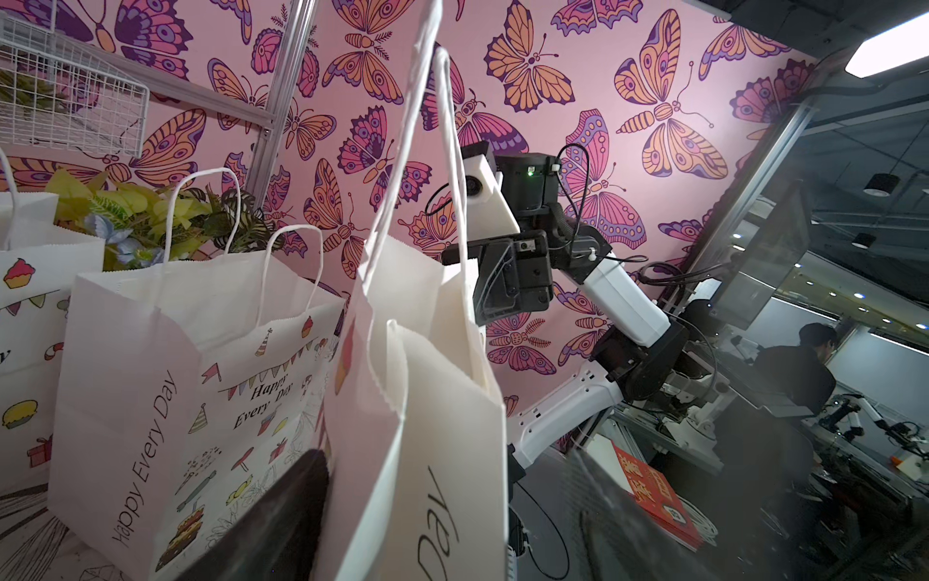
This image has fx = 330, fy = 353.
Quick one: depth of the bag at (x=195, y=361)?
about 264 mm
How far across, left or right, is the bag at (x=195, y=361) from the jaws?
206 mm to the left
